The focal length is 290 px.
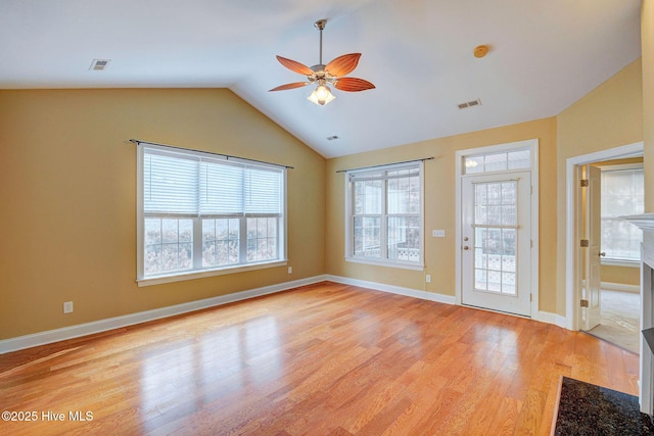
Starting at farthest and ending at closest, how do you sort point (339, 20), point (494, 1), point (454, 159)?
point (454, 159) > point (339, 20) > point (494, 1)

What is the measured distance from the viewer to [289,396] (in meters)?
2.23

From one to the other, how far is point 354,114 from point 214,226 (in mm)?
2806

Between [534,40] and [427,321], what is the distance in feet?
10.8

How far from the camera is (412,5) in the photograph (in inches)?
107

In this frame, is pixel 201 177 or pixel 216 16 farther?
pixel 201 177

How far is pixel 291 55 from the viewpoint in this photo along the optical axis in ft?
11.6

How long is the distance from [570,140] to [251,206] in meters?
4.54

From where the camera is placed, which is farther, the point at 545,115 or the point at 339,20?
the point at 545,115

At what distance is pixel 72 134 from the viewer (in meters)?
3.30

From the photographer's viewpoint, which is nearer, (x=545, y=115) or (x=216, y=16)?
(x=216, y=16)

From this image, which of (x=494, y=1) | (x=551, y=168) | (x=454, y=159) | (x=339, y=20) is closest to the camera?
(x=494, y=1)

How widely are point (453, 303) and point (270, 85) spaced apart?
4.31 metres

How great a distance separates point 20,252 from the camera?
3012 millimetres

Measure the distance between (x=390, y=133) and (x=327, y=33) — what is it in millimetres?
2146

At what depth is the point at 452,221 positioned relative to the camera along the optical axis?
4602mm

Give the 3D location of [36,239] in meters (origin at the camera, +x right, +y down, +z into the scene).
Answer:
(-3.06, 0.23, 3.09)

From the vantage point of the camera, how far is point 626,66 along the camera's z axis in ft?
9.34

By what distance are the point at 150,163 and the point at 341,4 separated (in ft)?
9.88

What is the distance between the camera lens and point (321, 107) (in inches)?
182

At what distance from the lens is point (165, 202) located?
4000 millimetres

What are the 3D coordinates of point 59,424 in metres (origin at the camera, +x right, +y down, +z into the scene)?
(-1.76, 1.36, 1.93)

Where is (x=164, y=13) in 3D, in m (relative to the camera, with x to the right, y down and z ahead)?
(-1.28, -1.61, 2.31)
